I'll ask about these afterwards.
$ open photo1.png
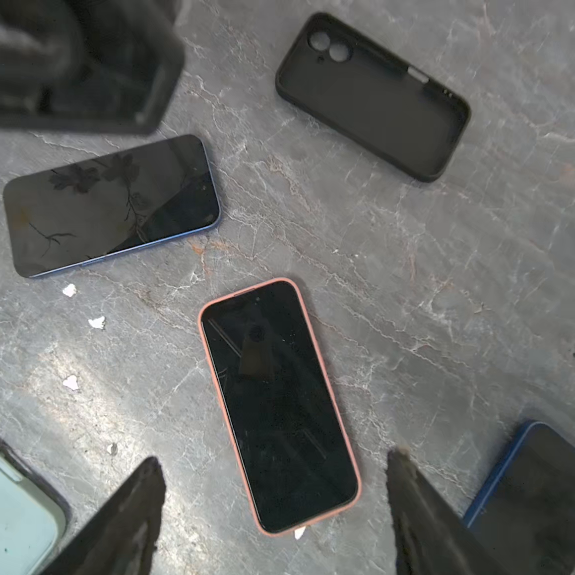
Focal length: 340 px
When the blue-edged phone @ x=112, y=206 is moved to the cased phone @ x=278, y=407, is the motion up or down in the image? Down
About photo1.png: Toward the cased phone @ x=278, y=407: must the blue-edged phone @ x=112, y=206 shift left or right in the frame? Right
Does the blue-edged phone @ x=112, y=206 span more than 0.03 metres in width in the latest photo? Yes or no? Yes
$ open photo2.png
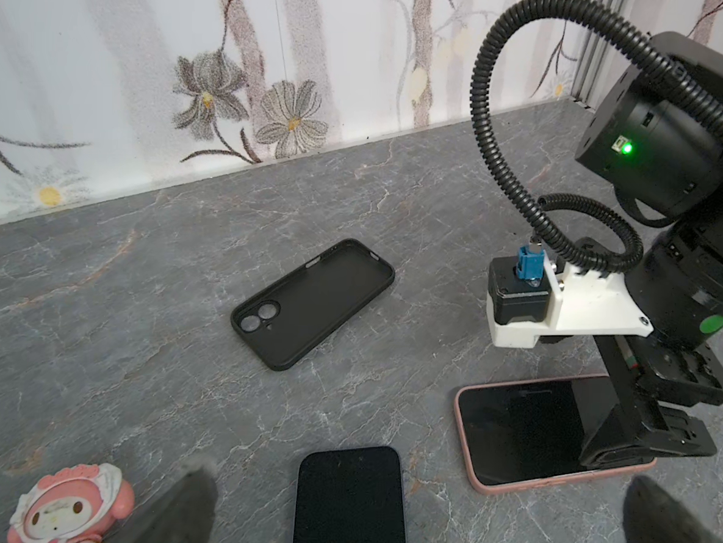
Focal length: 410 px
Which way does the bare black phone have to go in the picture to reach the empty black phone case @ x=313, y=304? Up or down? Up
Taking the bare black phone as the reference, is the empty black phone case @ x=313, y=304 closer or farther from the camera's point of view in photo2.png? Farther
